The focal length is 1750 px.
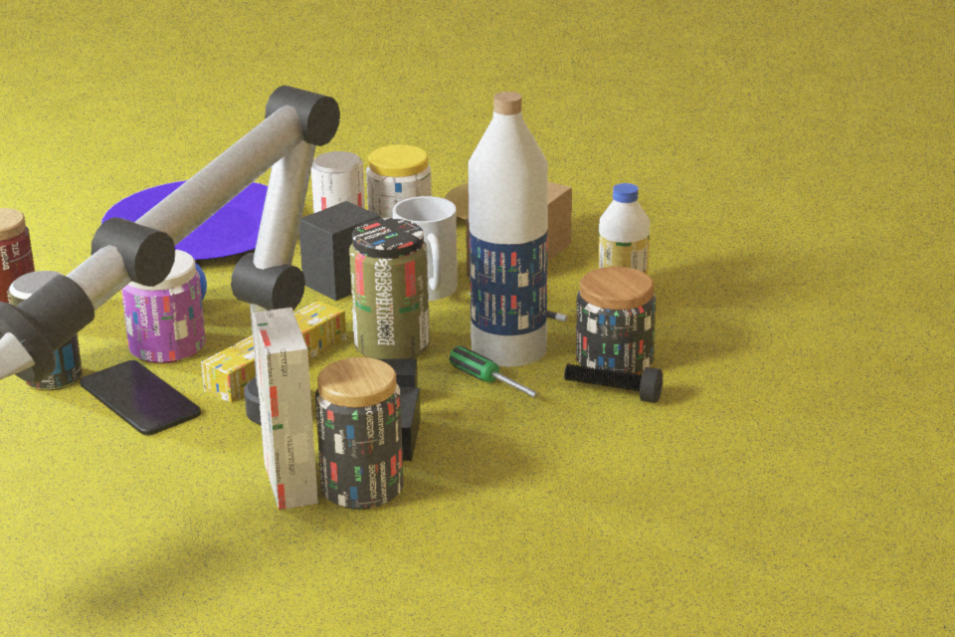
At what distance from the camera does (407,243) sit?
77.11 inches

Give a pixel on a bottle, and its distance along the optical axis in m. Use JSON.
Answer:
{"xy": [625, 231], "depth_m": 2.095}

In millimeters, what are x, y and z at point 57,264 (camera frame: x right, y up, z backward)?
(-542, 70, -2263)

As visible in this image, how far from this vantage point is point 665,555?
167.8cm

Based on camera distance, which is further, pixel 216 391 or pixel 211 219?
pixel 211 219

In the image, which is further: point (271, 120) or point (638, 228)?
point (638, 228)

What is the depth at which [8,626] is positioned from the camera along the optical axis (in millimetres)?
1595

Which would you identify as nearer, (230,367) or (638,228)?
(230,367)

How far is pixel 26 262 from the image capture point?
210.8cm

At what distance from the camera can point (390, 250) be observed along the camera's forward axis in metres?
1.95

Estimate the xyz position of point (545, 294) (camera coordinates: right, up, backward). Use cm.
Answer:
(7.8, 2.8, -199.9)

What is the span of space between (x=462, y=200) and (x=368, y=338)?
44.6cm

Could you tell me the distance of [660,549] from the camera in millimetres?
1687

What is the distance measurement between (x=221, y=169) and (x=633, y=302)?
1.628ft

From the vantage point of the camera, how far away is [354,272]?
198.3 centimetres

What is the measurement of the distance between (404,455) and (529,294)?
26.0 centimetres

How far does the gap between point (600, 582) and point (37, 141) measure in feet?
4.47

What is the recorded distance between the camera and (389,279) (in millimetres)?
1964

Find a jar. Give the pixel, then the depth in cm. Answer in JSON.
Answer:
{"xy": [616, 319], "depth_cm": 194.2}
